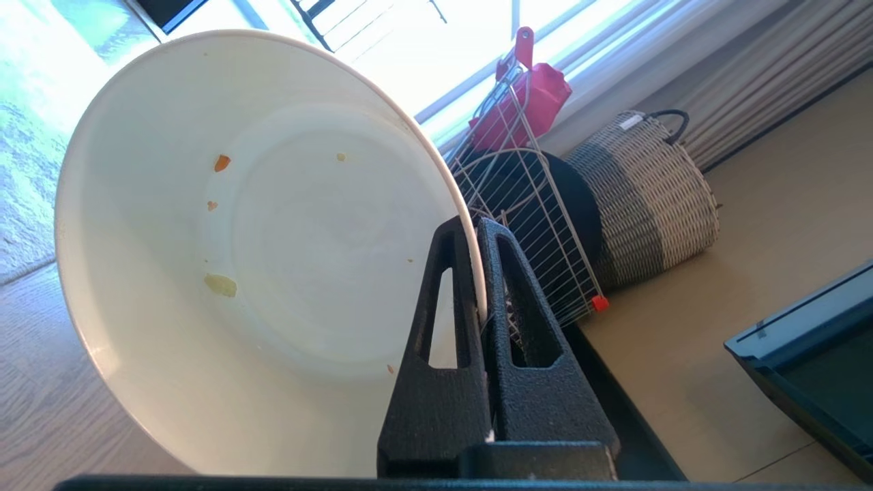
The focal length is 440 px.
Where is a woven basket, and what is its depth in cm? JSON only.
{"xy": [635, 166], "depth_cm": 103.9}
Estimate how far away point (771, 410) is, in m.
0.755
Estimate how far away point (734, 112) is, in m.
1.179
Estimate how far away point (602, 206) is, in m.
1.036
